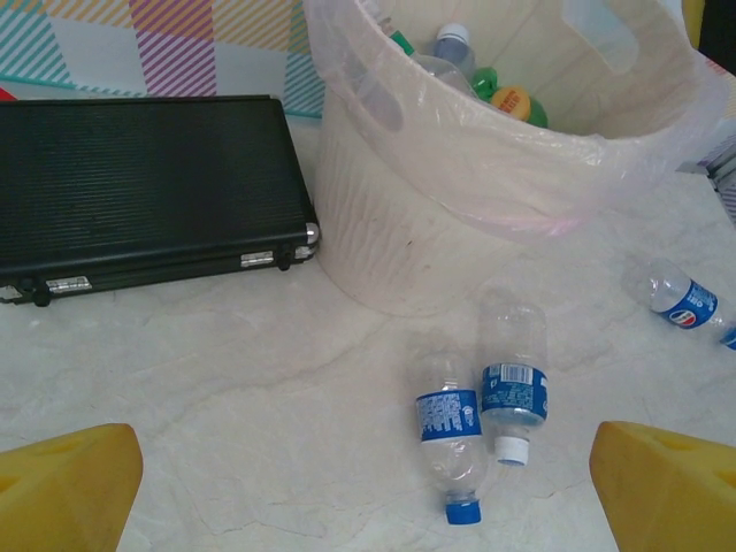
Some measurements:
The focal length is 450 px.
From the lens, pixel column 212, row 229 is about 43.3 centimetres away.
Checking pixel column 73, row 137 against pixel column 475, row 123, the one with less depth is pixel column 475, row 123.
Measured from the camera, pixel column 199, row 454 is 39.8 centimetres away.
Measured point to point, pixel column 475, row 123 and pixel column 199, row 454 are 35.2 centimetres apart.
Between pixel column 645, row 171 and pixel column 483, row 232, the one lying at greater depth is pixel column 483, row 232.
